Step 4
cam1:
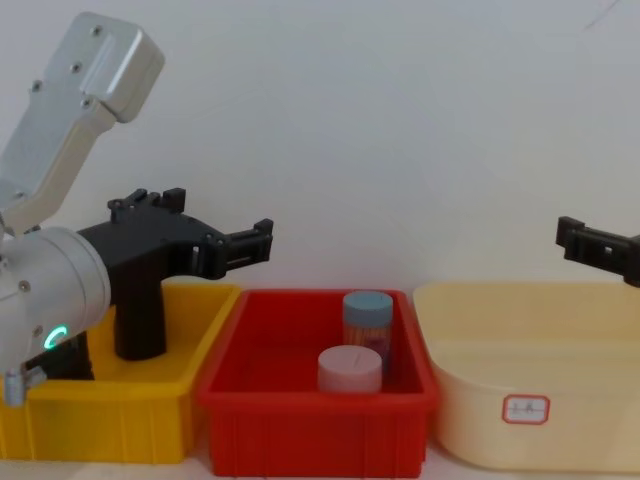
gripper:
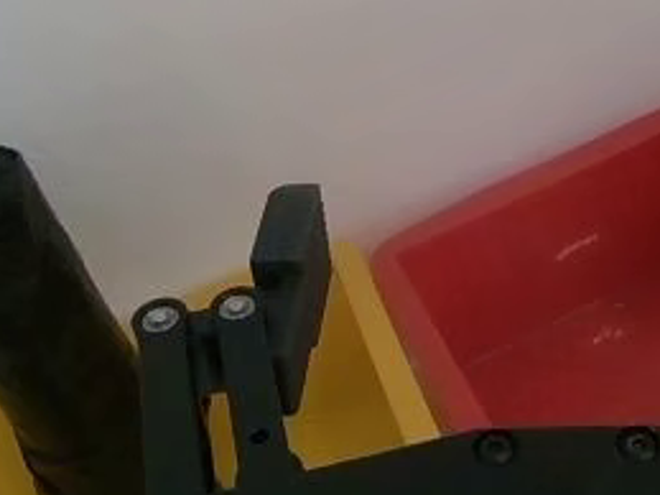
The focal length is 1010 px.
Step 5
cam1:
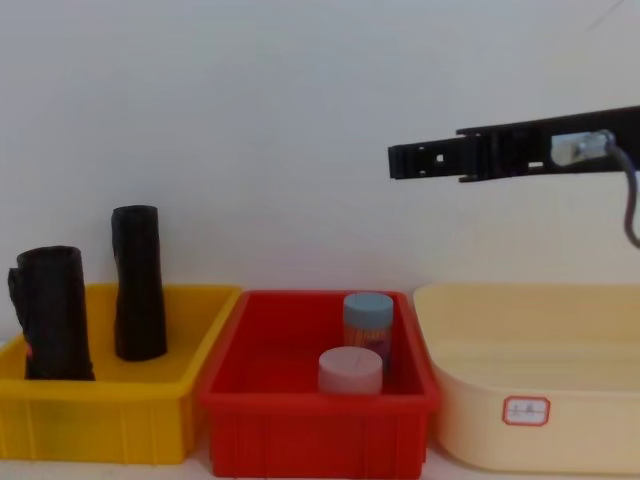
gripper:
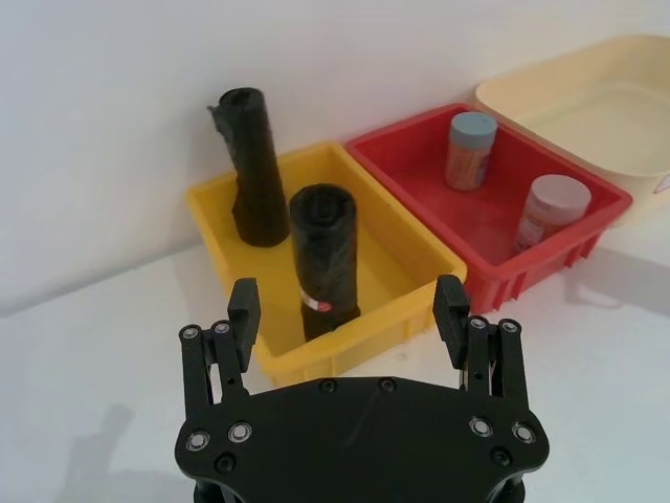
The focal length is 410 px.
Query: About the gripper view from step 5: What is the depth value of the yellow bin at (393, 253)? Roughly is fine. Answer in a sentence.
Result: From the lens, the yellow bin at (393, 253) is about 0.43 m away.
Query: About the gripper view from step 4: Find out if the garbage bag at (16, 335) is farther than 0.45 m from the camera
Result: no
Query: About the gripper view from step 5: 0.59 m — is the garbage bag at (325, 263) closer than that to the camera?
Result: yes
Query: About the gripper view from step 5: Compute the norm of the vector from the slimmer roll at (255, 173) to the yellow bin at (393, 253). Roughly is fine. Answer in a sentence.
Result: Taking depth into account, the slimmer roll at (255, 173) and the yellow bin at (393, 253) are 0.16 m apart.
